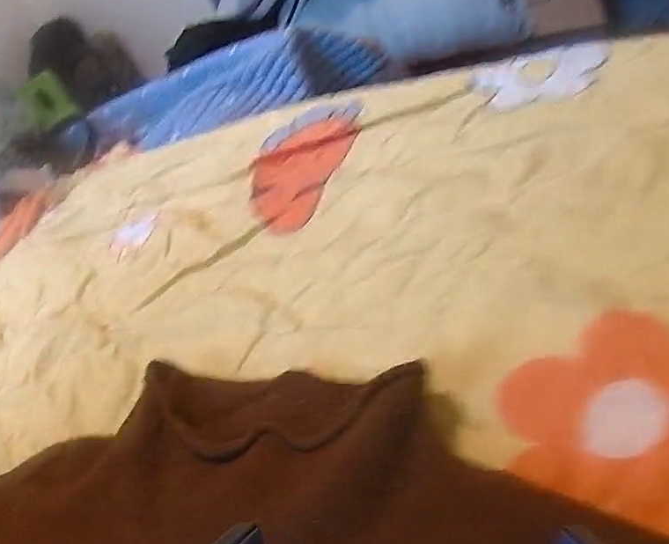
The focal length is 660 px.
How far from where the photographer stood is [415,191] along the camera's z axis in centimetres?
38.6

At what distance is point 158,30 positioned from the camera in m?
2.64

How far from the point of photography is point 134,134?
93.4cm

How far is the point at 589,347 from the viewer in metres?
0.24

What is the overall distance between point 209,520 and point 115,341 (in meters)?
0.19

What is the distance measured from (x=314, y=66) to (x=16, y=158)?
481mm

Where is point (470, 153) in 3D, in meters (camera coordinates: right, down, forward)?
(0.082, -0.074, 0.395)

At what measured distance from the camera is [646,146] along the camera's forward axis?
1.063 ft

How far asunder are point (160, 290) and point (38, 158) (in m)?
0.67

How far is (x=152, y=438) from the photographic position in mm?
299

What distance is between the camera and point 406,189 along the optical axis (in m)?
0.39

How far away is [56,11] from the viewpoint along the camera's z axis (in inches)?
105.58

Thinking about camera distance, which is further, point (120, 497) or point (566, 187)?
point (566, 187)

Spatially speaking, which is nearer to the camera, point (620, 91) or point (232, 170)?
point (620, 91)

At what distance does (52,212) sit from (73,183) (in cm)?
9.9

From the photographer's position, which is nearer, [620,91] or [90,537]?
[90,537]

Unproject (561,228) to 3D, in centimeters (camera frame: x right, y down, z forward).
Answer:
(10.7, -2.3, 30.1)

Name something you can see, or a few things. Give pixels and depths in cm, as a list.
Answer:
- small brown sweater [322,522]: 22.1 cm
